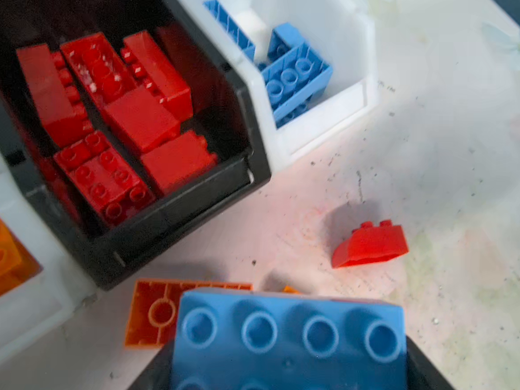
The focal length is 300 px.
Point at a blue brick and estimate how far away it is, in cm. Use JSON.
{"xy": [294, 355], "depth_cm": 7.5}
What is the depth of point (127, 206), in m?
0.198
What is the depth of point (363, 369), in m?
0.075
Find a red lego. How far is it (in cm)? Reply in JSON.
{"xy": [178, 160], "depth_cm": 19.8}
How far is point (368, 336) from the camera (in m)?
0.074
